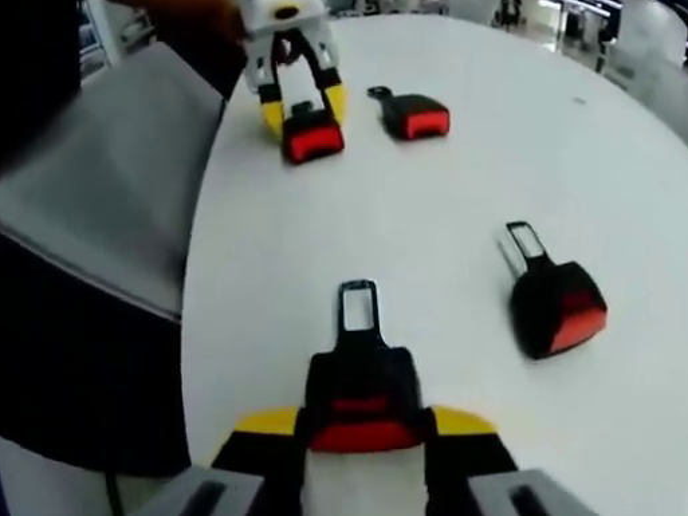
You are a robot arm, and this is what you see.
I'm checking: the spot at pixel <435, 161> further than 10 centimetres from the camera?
Yes.
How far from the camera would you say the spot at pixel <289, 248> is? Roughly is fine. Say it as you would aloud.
Nineteen centimetres.
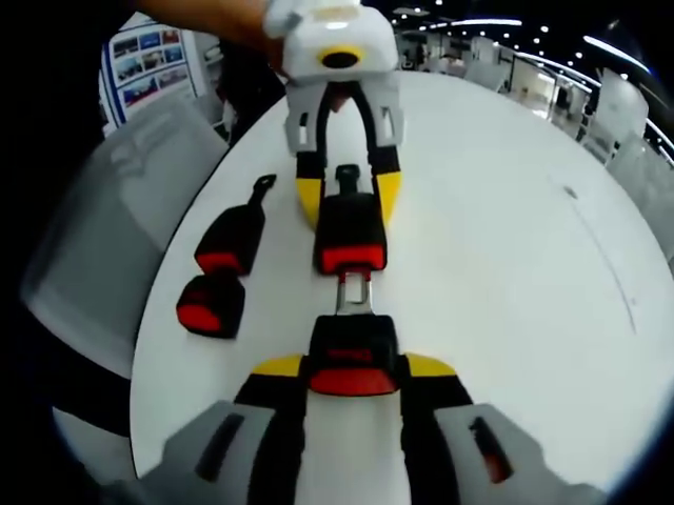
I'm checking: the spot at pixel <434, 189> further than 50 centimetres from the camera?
No.
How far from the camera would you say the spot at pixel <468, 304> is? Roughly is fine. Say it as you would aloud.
Fourteen centimetres.
